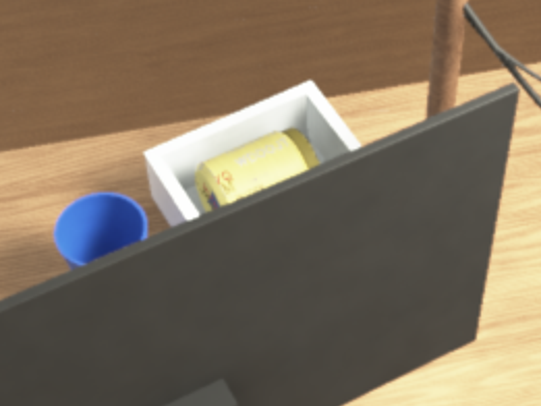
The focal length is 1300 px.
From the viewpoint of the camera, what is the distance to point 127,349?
0.869 meters

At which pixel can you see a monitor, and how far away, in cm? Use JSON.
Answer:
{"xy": [152, 398], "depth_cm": 93.2}

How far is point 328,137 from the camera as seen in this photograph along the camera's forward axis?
4.578ft

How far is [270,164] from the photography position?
132.1 centimetres

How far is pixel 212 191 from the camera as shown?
1.319m

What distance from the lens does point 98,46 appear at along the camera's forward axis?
2654 mm

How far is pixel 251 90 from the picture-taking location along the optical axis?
256.9 centimetres

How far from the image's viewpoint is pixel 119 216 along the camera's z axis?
4.343 ft
